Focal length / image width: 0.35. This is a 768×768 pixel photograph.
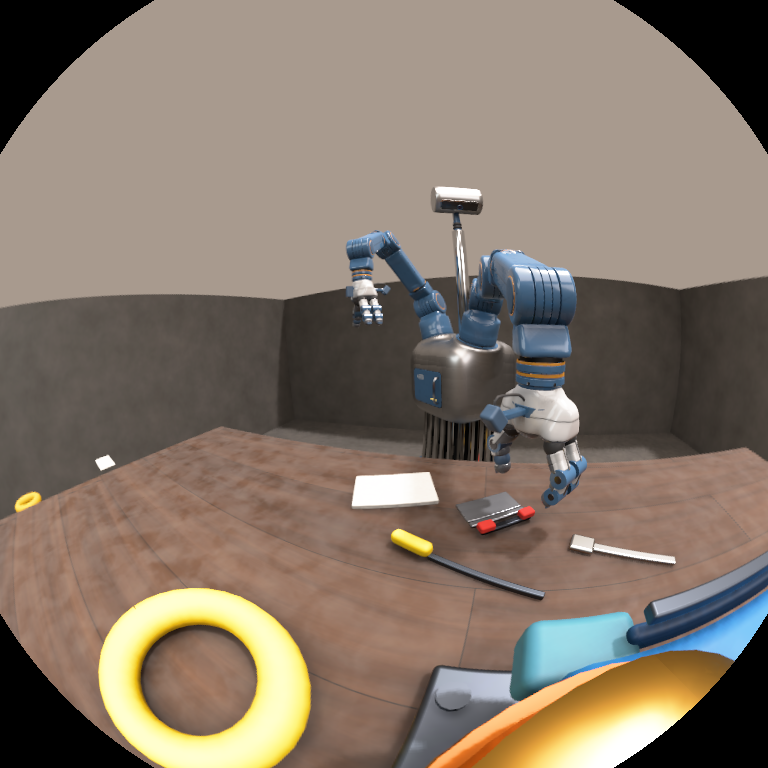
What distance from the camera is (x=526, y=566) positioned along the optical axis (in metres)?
0.22

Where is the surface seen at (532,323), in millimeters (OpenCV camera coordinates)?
(161, -66, 258)

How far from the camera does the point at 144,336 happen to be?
61.38 inches

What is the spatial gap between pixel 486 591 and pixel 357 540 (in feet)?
0.56

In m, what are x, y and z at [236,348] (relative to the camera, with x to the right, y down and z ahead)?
(-1.566, -0.377, 2.554)

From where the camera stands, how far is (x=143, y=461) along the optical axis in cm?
47.6

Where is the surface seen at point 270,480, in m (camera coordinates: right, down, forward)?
(-0.213, 0.181, 0.453)

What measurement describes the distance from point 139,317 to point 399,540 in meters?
2.44

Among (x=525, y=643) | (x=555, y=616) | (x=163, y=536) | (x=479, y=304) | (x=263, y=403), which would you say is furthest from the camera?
(x=263, y=403)

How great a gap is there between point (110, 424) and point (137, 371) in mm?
486

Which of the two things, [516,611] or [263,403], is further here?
[263,403]

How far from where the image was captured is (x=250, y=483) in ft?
1.44

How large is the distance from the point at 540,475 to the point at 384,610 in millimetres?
352

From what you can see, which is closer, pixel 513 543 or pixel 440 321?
pixel 513 543

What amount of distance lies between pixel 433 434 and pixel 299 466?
68.5 centimetres

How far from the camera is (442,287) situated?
2.52 metres

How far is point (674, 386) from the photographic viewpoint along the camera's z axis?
5.621ft

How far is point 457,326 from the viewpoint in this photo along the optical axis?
2546mm

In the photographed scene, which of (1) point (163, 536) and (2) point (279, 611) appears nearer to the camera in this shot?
(2) point (279, 611)

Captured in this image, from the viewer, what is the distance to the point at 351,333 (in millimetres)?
2969

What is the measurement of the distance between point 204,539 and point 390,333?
2.66m

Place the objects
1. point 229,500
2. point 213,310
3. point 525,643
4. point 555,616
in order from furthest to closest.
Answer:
point 213,310 → point 229,500 → point 555,616 → point 525,643

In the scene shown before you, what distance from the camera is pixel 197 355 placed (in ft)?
6.88
